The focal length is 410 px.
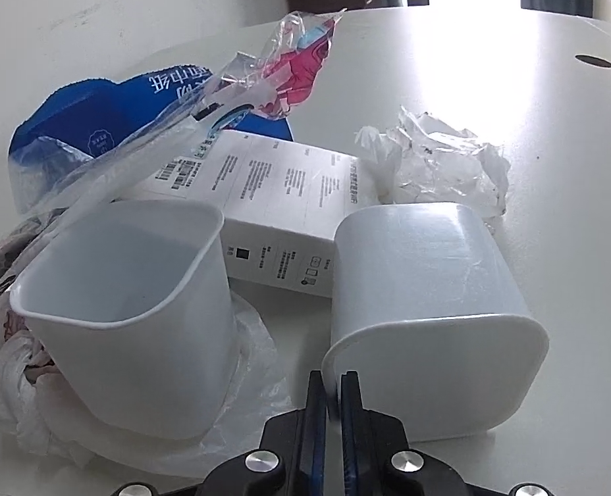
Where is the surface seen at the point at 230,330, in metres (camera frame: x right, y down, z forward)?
(-0.025, 0.027, 0.132)

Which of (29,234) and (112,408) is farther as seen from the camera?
(29,234)

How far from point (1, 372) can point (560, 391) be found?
21.3 cm

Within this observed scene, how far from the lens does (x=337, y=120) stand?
0.340 metres

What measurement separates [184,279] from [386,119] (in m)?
0.274

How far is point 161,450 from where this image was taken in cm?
11.7

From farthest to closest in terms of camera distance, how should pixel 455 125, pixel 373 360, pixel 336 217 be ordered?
pixel 455 125 > pixel 336 217 > pixel 373 360

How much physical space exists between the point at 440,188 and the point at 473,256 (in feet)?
0.232

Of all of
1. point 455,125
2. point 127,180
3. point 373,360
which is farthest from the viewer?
point 455,125

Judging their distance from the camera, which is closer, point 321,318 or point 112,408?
point 112,408

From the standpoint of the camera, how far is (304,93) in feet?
0.513

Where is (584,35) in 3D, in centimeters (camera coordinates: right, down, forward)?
(50.8, -41.7, 54.5)

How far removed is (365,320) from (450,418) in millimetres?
47

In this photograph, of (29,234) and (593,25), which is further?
(593,25)

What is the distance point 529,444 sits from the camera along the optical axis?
11.1 centimetres

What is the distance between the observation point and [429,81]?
387 millimetres

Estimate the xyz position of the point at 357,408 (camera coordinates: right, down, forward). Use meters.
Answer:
(0.013, 0.040, 0.094)

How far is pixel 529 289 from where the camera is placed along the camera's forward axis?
0.163 metres

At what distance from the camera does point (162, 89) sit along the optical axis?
197 mm

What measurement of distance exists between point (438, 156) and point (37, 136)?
0.190 metres

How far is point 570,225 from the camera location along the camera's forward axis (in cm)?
18.8

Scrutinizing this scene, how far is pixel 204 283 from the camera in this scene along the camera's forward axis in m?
0.107

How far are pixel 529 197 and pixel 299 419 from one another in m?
0.193
